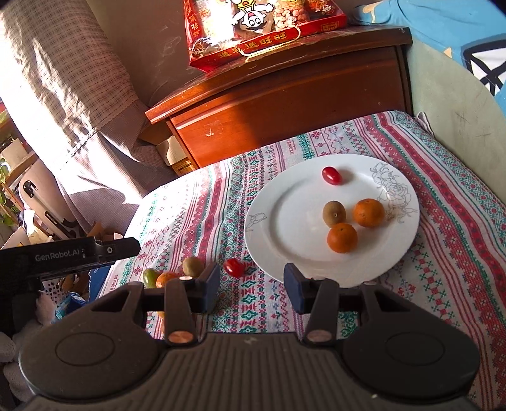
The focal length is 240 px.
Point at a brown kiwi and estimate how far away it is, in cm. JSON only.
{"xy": [334, 213], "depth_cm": 23.2}
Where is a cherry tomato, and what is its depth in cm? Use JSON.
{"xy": [331, 174], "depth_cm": 28.2}
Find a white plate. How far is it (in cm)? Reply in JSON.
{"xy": [285, 221], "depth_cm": 28.1}
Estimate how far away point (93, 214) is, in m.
0.605
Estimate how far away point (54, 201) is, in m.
0.625
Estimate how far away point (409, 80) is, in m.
0.300
